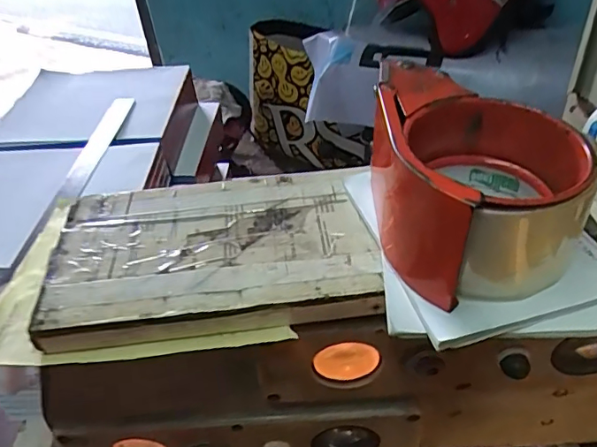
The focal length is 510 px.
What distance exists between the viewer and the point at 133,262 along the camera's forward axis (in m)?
0.266

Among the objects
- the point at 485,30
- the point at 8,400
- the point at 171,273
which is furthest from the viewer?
the point at 485,30

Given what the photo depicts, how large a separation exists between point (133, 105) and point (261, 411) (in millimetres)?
429

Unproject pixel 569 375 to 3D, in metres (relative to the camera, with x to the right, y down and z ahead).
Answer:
(0.158, 0.089, 0.303)

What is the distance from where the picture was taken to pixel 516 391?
321mm

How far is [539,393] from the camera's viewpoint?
32.5 cm

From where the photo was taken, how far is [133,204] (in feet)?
0.994

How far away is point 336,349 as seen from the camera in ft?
0.909

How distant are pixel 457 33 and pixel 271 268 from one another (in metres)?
0.658

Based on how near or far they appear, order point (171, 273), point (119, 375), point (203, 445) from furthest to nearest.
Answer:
point (203, 445), point (119, 375), point (171, 273)

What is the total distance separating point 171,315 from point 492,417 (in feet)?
0.760

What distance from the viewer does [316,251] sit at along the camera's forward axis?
0.264 m

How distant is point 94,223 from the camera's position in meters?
0.292

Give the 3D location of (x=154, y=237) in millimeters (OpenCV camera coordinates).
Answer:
(-79, 8, 280)

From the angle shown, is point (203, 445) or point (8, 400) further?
point (8, 400)

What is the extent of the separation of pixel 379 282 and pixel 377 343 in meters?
0.045

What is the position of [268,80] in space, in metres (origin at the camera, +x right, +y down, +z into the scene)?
(-0.072, -0.339, 1.221)

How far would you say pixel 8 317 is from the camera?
26.3 centimetres

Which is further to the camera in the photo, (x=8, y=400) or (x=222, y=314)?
(x=8, y=400)

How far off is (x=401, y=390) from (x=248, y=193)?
146mm

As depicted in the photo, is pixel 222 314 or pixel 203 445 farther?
pixel 203 445

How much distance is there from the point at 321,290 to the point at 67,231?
149 mm

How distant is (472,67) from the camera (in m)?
0.792
